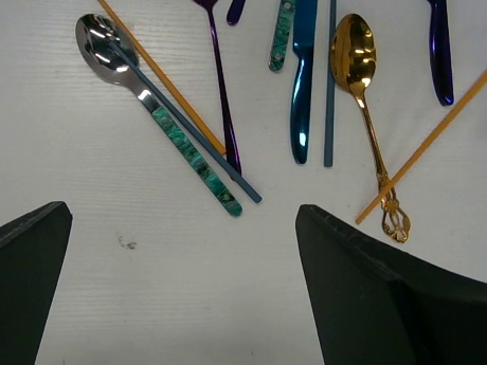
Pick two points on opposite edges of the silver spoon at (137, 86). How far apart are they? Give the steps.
Actual size ≈ 20.5 cm
Edges: (80, 19), (241, 207)
Size in the image = √((241 - 80)² + (207 - 19)²) = 248 px
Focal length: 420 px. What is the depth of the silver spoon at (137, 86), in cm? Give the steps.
Depth = focal length × actual size / size in the image = 420 × 20.5 / 248 = 34.7 cm
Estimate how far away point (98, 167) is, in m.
0.36
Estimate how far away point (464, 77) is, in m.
0.37
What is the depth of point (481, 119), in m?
0.37
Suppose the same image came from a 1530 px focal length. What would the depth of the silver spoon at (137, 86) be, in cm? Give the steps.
Depth = focal length × actual size / size in the image = 1530 × 20.5 / 248 = 126.5 cm
